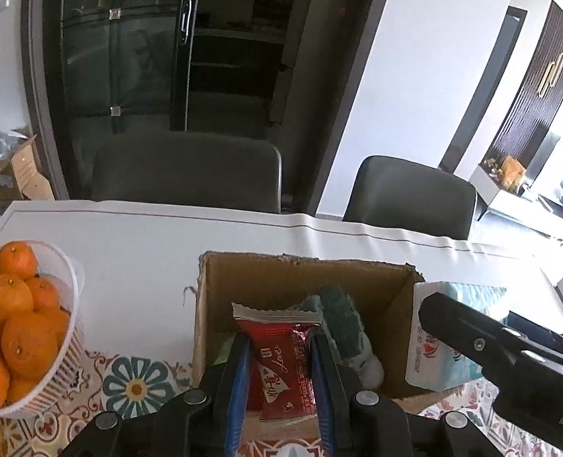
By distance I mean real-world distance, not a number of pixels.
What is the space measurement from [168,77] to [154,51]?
0.495ft

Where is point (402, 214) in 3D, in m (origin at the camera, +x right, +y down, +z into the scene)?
(0.278, -0.038, 0.648)

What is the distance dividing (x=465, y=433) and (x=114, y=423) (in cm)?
9.0

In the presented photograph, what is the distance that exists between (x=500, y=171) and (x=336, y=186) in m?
1.804

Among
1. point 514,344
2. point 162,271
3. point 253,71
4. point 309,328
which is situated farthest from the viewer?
point 253,71

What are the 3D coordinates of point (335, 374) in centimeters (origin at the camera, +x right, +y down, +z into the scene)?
(1.7, 4.5, 8.3)

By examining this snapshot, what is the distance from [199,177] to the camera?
0.530 meters

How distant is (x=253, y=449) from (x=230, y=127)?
8.185ft

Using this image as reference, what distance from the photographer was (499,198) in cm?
209.2

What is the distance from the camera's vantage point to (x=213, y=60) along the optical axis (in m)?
2.649

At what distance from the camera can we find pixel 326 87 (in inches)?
55.09

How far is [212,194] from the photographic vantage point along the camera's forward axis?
0.546 m

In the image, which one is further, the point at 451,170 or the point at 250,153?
the point at 451,170

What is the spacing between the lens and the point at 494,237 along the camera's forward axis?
220.1 cm

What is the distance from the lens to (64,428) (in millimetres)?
220

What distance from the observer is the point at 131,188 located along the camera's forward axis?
516mm

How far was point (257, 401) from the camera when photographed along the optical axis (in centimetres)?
11.1

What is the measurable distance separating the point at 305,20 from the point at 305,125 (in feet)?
1.909

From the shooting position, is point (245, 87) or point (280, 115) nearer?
point (280, 115)

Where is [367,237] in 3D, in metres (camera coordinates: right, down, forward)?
(0.171, 0.016, 0.574)

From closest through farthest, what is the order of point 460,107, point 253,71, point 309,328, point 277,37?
1. point 309,328
2. point 460,107
3. point 277,37
4. point 253,71

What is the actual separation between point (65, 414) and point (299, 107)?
1556 millimetres
